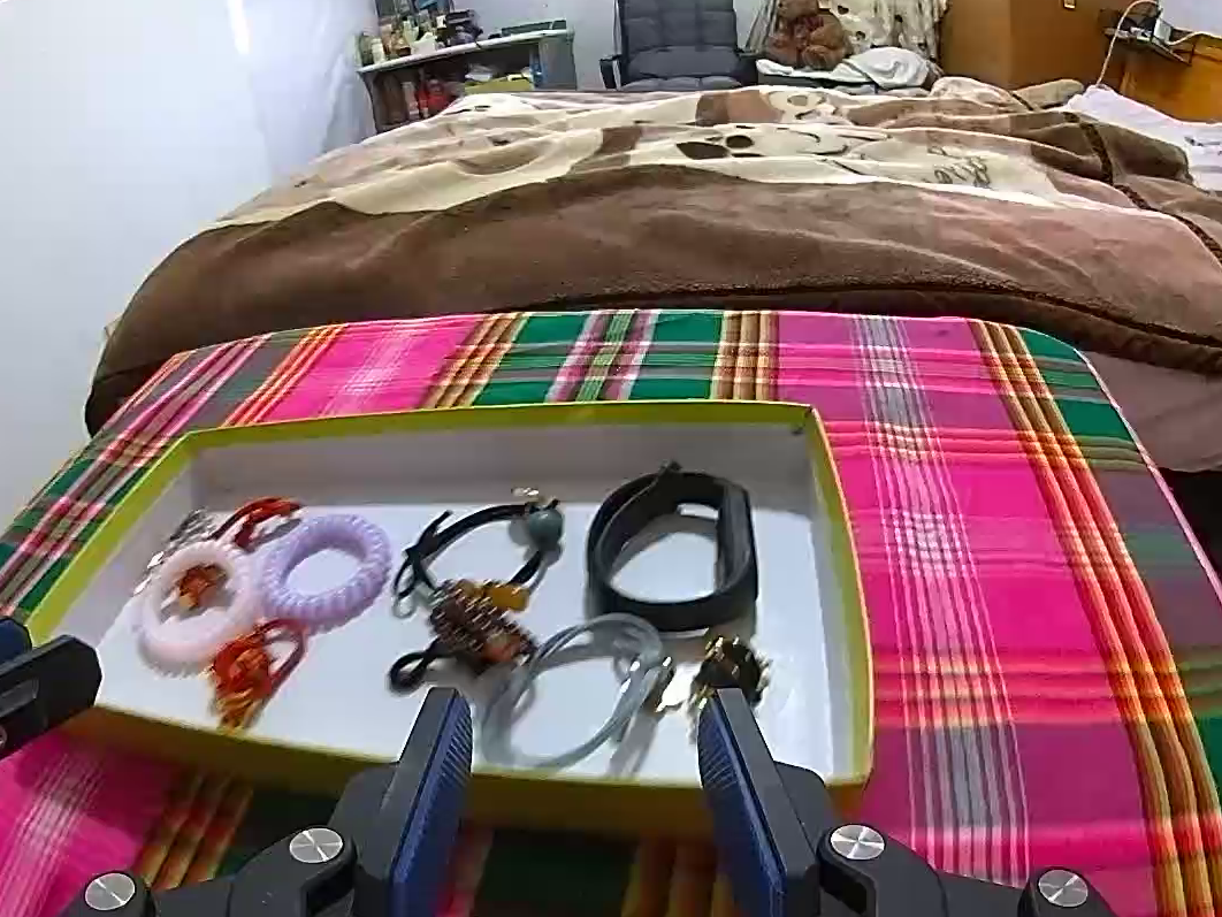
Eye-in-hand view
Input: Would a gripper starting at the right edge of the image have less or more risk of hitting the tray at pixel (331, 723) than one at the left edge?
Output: less
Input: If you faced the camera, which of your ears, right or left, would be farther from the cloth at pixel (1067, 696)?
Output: right
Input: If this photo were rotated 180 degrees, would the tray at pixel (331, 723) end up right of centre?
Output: yes
